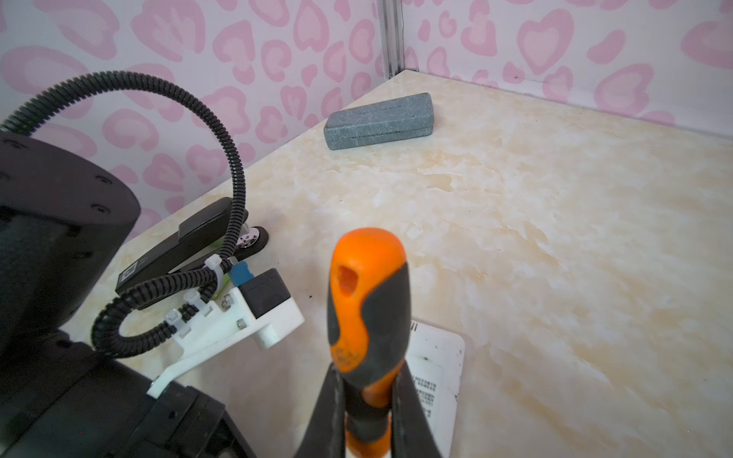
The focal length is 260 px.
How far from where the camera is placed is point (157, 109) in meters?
0.38

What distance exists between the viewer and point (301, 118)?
524 millimetres

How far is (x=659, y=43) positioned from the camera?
11.61 inches

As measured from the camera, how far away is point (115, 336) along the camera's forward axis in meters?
0.13

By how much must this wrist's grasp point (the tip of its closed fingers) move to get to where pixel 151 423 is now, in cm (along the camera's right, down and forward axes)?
(-8.7, 2.4, 1.1)

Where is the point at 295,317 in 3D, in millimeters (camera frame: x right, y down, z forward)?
(-50, 59, 186)

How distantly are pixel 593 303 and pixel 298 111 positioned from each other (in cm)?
52.0

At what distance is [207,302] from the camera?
17.0 cm

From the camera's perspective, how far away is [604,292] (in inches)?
7.93

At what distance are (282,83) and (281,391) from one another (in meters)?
0.47

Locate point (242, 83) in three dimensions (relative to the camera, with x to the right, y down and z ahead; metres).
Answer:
(-0.205, -0.230, 0.430)

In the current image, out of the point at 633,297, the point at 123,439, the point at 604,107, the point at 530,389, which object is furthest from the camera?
the point at 604,107

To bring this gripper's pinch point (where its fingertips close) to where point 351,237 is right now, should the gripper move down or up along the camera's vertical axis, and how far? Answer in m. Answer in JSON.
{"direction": "up", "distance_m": 0.049}

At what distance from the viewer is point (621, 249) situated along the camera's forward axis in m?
0.22

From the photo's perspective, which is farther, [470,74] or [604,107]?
[470,74]

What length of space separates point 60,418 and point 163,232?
30.0 cm

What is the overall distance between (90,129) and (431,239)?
0.46 meters

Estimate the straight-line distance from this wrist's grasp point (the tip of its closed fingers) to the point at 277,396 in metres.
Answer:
0.14

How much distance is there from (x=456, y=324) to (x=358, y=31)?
0.55m

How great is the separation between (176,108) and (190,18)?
11.6 centimetres

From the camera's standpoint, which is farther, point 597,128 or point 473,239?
point 597,128

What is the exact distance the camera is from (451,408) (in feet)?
0.57

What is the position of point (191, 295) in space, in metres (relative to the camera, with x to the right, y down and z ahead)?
(-0.110, 0.039, 0.163)

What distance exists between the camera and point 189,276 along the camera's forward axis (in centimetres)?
15.6

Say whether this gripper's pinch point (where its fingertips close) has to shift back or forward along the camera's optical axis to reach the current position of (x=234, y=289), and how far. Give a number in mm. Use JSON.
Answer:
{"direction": "forward", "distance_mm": 80}

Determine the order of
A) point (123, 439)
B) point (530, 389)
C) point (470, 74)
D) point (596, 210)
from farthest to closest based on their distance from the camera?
point (470, 74), point (596, 210), point (530, 389), point (123, 439)

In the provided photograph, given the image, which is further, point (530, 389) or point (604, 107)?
point (604, 107)
